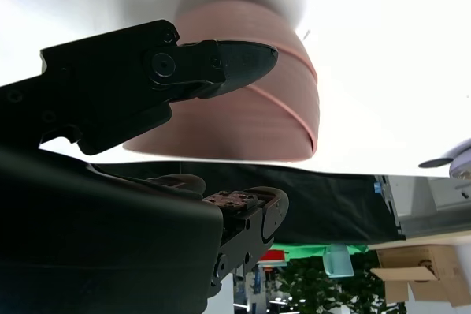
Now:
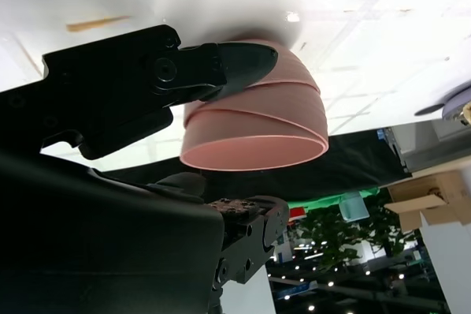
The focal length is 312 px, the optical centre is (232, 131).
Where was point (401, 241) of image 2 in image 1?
[383, 313]
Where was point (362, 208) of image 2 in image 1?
[347, 265]
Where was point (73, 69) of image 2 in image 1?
on the gripper
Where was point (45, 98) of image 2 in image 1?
on the gripper
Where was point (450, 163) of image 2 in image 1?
[445, 236]
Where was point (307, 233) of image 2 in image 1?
[285, 286]
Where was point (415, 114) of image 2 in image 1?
[419, 166]
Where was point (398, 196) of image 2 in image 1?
[387, 262]
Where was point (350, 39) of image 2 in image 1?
[362, 42]
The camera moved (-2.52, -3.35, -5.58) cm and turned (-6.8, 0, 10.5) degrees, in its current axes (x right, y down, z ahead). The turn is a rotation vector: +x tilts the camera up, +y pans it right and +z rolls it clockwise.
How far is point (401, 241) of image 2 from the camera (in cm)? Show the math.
In image 1: (383, 313)
Lens distortion: small
Without the rotation = (383, 313) rotated by (6.8, 0, -10.5) degrees = (401, 238)
Shift in y = 238 - 241 = -3 px, too small to triangulate
Estimated depth ~ 353.1 cm
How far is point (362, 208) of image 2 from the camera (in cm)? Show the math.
In image 1: (347, 265)
Lens distortion: small
Without the rotation = (347, 265) rotated by (6.8, 0, -10.5) degrees = (361, 201)
Shift in y = 201 - 208 = -7 px, too small to triangulate
Estimated depth ~ 100.7 cm
